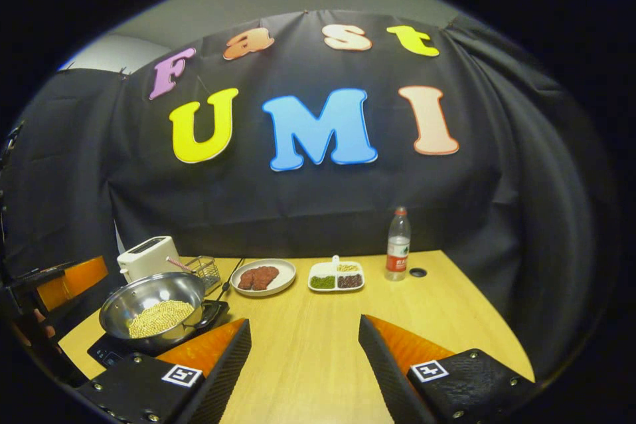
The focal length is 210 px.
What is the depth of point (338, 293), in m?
0.54
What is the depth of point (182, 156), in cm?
70.4
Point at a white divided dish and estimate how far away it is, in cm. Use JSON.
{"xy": [323, 269], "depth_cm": 65.5}
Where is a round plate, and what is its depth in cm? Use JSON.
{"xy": [282, 286], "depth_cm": 56.2}
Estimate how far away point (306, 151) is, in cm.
64.2
